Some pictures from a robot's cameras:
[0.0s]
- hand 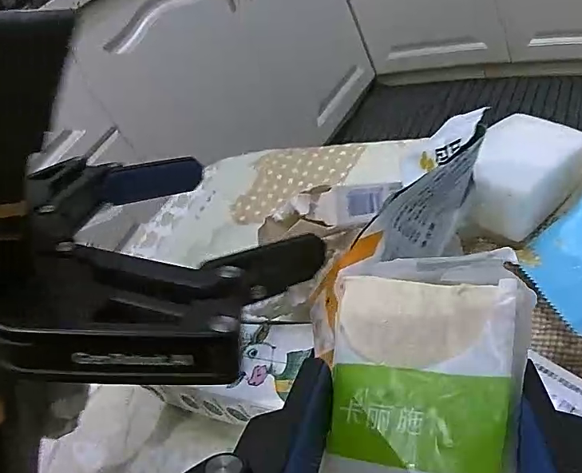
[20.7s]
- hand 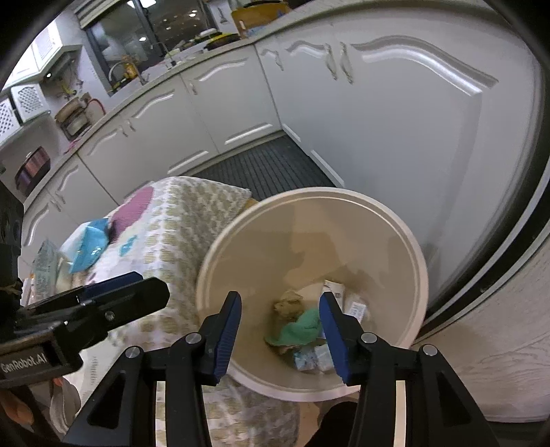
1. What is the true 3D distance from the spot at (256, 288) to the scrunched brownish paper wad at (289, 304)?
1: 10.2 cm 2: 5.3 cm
1: 10.2 cm
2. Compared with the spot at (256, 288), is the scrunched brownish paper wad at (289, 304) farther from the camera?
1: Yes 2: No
1: Yes
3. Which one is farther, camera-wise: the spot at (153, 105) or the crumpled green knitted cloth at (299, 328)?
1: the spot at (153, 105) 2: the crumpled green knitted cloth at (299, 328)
1: the spot at (153, 105)
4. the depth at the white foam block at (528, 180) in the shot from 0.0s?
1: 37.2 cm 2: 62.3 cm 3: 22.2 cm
3: 22.2 cm
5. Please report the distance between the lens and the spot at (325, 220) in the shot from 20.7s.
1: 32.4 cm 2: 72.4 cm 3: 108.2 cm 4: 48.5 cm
1: 32.4 cm
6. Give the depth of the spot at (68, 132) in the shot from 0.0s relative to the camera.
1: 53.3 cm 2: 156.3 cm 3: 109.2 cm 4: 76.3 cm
4: 76.3 cm
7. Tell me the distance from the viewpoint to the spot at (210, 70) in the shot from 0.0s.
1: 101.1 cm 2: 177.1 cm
1: 101.1 cm
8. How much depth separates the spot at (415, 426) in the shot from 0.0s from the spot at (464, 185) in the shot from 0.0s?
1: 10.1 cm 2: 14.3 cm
1: 10.1 cm
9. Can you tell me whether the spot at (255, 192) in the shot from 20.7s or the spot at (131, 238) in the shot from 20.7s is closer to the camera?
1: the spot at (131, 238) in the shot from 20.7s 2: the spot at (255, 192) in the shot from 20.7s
1: the spot at (131, 238) in the shot from 20.7s
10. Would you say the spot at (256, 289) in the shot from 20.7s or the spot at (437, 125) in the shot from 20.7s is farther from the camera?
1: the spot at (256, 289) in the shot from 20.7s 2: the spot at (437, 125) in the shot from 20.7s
1: the spot at (256, 289) in the shot from 20.7s
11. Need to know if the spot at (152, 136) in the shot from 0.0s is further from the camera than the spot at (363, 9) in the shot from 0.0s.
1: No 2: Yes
1: No
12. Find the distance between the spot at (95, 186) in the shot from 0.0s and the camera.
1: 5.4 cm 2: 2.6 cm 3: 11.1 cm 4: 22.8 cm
4: 22.8 cm
